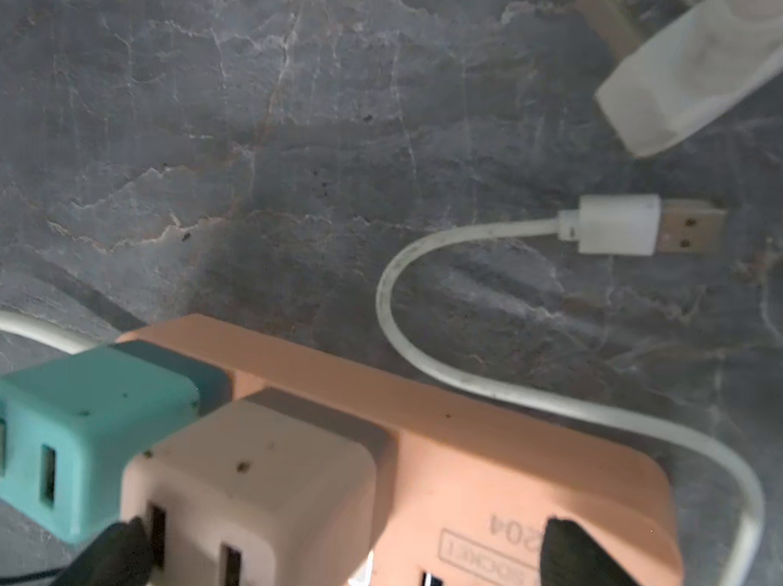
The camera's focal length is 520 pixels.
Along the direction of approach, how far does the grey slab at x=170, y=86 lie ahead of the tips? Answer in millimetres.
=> 132mm
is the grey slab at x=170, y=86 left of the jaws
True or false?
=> True
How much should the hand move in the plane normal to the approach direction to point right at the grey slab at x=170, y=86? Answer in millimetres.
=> Left by 67mm and up by 54mm
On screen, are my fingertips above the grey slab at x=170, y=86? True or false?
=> False
